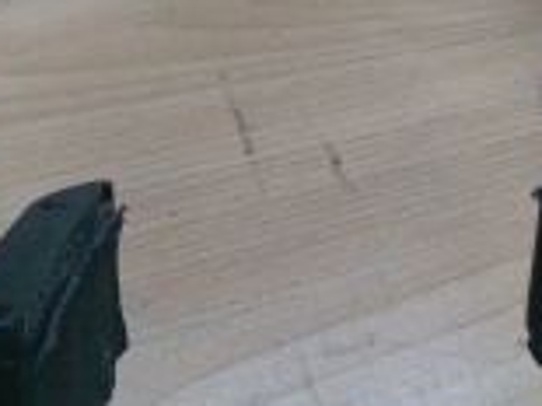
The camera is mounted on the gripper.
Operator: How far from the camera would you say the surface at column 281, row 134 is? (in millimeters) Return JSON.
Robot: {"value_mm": 207}
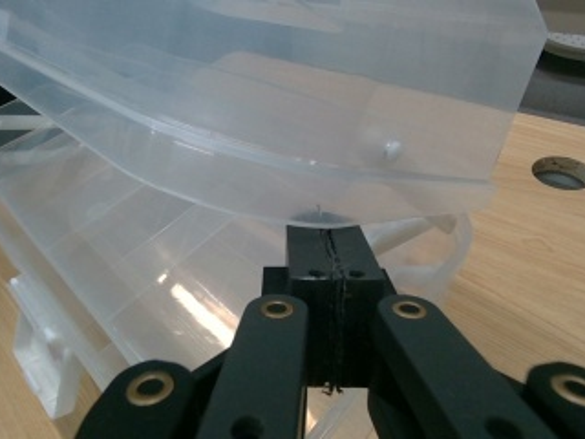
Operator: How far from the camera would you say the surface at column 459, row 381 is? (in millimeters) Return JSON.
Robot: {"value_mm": 56}
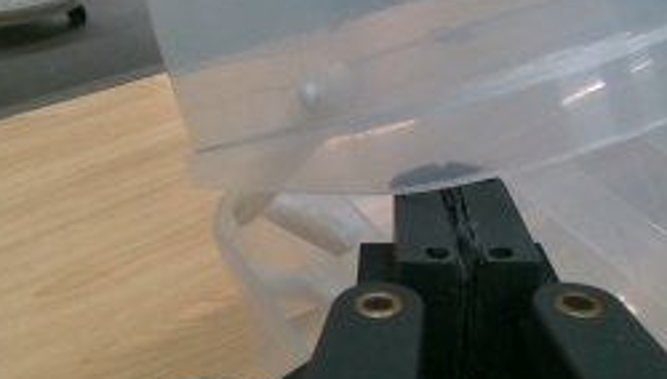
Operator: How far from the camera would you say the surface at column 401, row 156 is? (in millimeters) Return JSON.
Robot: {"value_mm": 110}
